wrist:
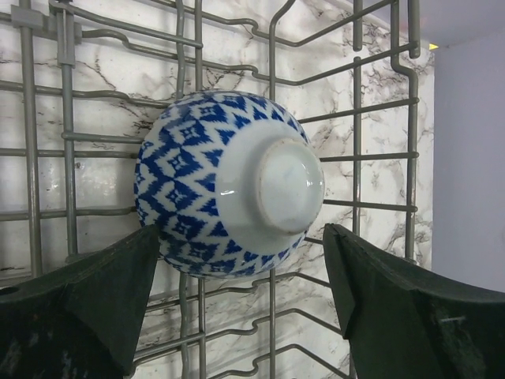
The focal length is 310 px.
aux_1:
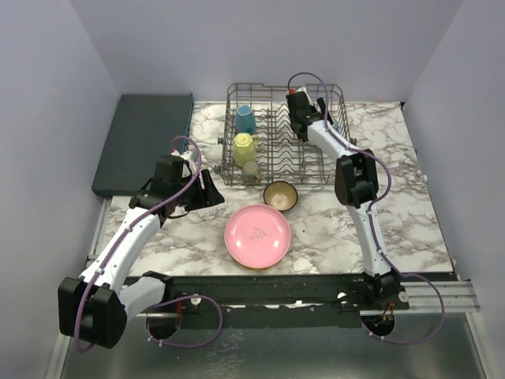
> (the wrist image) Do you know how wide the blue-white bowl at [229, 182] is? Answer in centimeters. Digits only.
8.8
